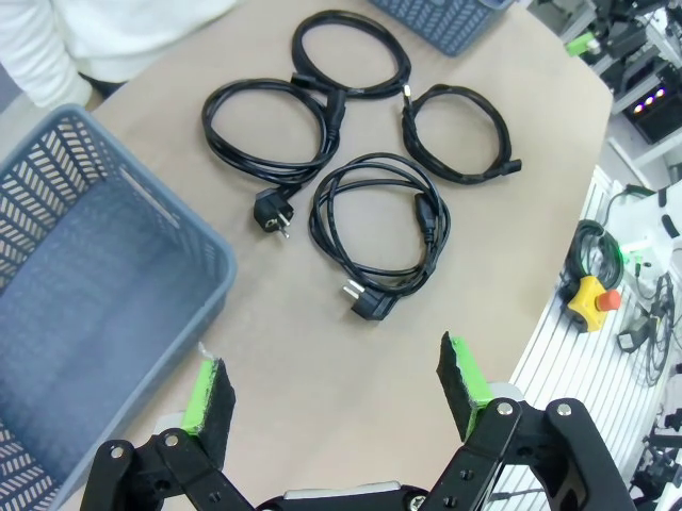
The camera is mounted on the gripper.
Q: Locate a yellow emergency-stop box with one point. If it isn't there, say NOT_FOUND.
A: (588, 301)
